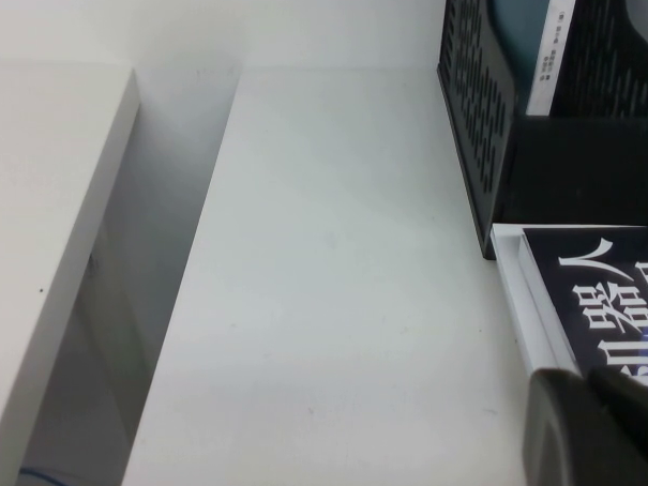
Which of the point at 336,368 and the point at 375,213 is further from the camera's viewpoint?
the point at 375,213

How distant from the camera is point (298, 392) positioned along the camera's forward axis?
309 millimetres

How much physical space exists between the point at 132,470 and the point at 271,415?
6.4cm

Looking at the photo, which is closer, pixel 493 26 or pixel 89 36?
pixel 493 26

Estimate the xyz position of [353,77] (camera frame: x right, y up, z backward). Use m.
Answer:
(0.027, 0.152, -0.589)

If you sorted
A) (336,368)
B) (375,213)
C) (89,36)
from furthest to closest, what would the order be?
(89,36) > (375,213) > (336,368)

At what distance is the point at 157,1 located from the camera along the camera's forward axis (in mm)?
572

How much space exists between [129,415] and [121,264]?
0.767 feet

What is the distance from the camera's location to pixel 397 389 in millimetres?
309

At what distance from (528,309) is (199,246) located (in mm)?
200

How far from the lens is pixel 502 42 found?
380mm

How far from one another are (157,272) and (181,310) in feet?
1.421

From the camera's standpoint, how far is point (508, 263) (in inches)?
13.44

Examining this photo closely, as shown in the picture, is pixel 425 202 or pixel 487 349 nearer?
pixel 487 349

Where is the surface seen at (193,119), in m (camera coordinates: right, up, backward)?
(-0.130, 0.123, -0.642)

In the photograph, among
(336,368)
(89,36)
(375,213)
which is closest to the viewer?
(336,368)

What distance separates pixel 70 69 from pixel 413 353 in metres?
0.471

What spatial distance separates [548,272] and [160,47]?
0.436 m

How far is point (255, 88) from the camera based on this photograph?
22.69 inches

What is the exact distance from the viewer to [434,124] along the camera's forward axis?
51.7 centimetres

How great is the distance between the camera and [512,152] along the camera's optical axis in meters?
0.340

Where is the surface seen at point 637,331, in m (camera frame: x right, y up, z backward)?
(0.135, -0.038, -0.277)

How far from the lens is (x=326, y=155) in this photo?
483 millimetres
